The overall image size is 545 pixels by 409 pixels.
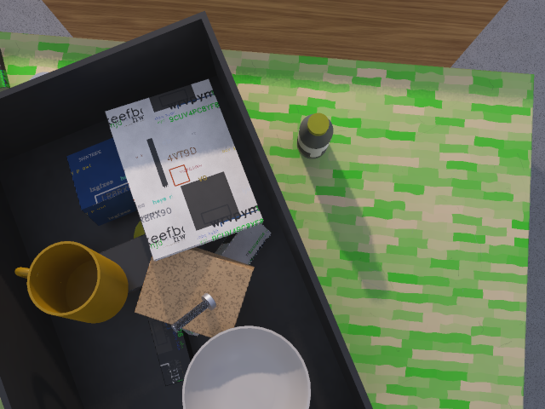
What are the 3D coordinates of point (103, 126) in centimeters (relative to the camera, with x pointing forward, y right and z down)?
(96.4, -27.2, -12.6)

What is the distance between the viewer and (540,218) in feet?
5.59

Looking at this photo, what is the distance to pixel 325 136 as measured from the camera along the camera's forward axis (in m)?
0.86

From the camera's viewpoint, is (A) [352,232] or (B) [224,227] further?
(A) [352,232]

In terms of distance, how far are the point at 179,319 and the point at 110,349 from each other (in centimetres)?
19.0

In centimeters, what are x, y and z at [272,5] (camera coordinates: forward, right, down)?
(126.0, -0.1, -41.9)

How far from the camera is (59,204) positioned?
3.114 ft

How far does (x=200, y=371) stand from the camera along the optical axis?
78.6cm

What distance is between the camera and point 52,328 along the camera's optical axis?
0.92m

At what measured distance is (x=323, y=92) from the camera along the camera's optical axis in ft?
3.19

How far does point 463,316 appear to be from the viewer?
932mm

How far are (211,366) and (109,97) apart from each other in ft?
1.36

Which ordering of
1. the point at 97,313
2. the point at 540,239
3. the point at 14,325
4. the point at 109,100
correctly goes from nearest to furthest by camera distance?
the point at 97,313
the point at 14,325
the point at 109,100
the point at 540,239

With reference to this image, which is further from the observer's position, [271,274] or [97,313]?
[271,274]

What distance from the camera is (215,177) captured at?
80.6 cm

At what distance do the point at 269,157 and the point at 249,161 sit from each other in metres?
0.03

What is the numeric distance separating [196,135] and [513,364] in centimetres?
59.5
